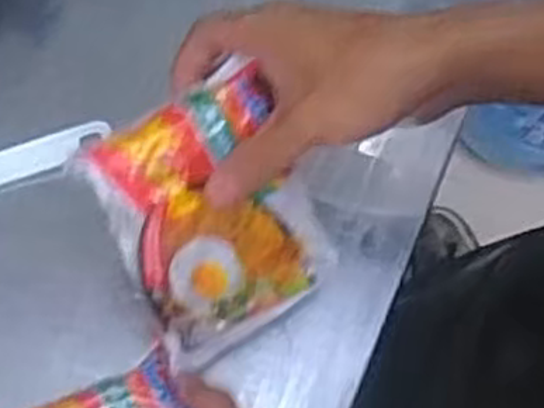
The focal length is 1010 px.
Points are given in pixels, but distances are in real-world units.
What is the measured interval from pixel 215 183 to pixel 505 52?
5.51 inches

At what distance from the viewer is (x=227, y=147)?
0.463 m

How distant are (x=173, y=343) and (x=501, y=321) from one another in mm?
163

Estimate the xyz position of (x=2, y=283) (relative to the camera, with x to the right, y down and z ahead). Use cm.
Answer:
(-14.7, 4.3, 54.1)

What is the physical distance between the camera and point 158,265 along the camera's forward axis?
500 millimetres

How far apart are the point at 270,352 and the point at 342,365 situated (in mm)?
41

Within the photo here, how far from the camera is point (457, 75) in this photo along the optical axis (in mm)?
444

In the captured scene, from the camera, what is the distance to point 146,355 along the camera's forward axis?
510 mm

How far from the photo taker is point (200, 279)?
50.7cm

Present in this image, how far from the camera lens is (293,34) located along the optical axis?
1.503ft

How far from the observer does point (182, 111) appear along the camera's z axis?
0.464 m

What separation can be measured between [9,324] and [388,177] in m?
0.236

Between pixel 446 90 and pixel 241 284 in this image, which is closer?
pixel 446 90

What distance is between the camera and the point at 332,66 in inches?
17.78

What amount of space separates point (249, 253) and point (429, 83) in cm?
12.8

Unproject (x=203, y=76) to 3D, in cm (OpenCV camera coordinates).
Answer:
(-3.2, -5.8, 46.3)

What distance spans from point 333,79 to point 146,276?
137 millimetres

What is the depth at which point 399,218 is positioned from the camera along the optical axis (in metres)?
0.602

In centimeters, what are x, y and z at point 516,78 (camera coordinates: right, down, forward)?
(10.5, -5.4, 44.4)
